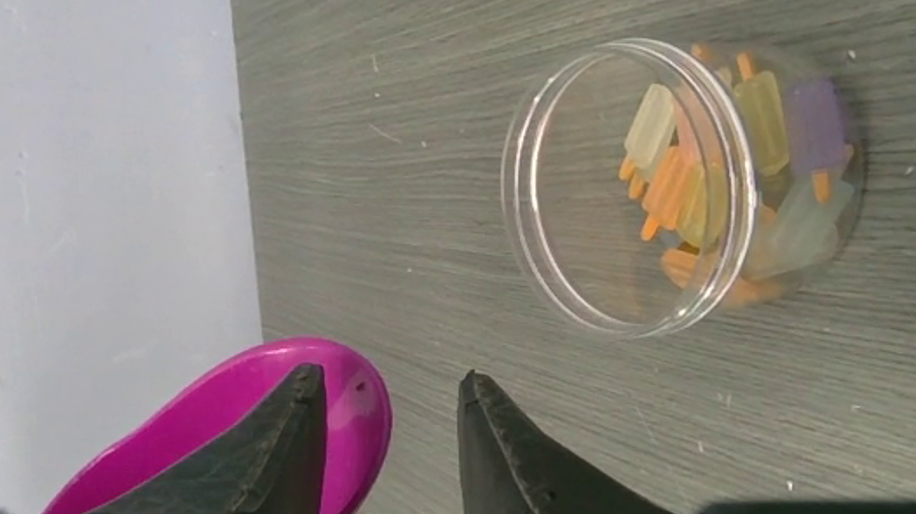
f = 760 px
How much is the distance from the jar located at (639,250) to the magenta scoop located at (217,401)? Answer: roughly 13.8 centimeters
